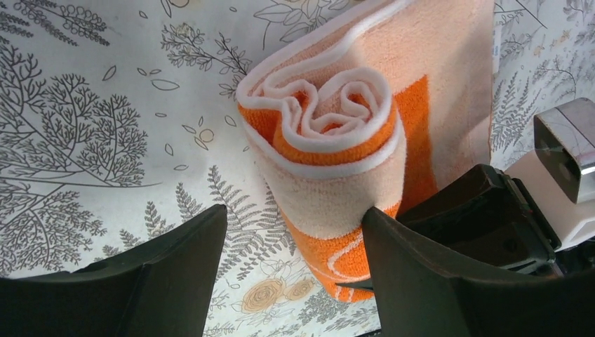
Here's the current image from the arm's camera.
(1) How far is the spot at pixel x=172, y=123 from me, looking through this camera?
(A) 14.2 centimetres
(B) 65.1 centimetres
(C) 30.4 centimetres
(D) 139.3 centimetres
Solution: (A)
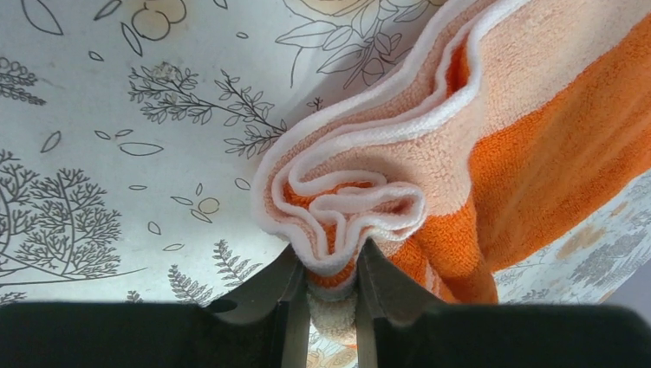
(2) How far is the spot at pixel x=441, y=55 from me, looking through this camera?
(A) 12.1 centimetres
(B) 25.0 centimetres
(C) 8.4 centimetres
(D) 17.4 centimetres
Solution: (A)
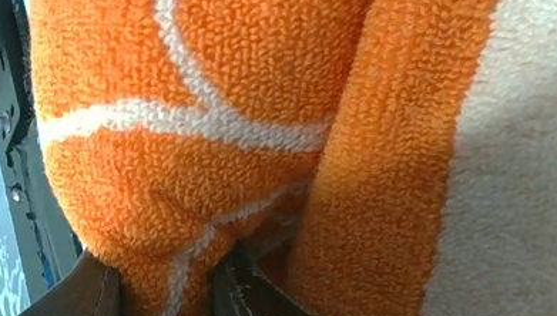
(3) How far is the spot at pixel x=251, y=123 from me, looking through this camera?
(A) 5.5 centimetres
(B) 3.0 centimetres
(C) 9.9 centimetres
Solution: (C)
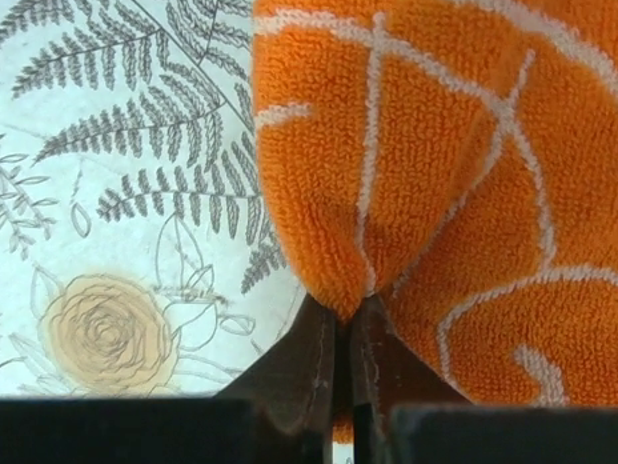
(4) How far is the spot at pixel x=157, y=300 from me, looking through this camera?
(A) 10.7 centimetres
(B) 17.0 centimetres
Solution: (B)
